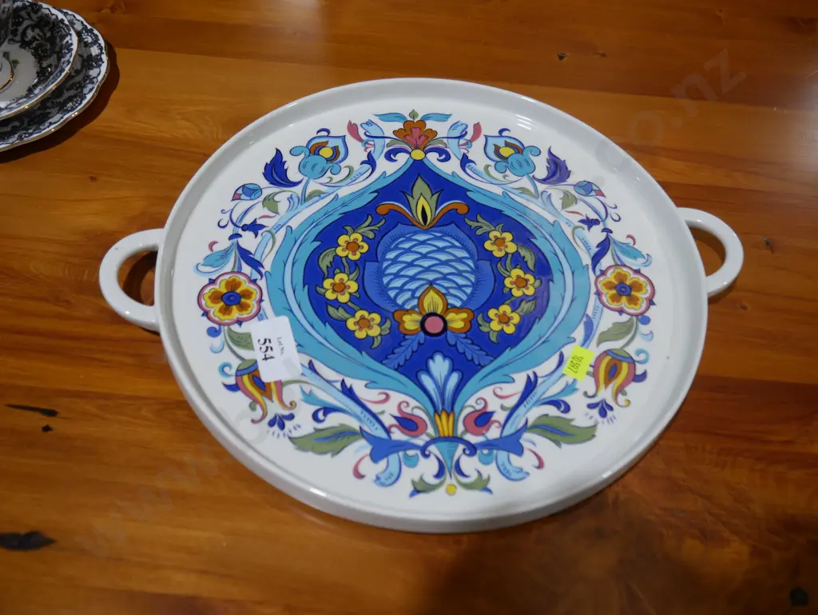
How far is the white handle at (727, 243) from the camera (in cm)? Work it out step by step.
Edge pixels: (682, 207), (714, 296)
Actual size ≈ 5.8 cm
Size in pixels = √((714 − 682)² + (296 − 207)²) = 95 px
Focal length ≈ 710 px
Depth = focal length × actual size ÷ size in pixels = 710 × 5.8 ÷ 95 = 43.3 cm
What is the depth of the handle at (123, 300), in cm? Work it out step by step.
Edge pixels: (153, 228), (149, 330)
Actual size ≈ 5.8 cm
Size in pixels = √((153 − 149)² + (330 − 228)²) = 102 px
Depth = focal length × actual size ÷ size in pixels = 710 × 5.8 ÷ 102 = 40.4 cm
